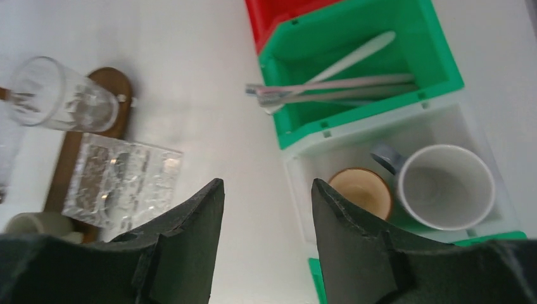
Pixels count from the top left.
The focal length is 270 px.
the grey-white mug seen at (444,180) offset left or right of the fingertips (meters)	0.164 right
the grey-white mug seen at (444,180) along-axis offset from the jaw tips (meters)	0.057
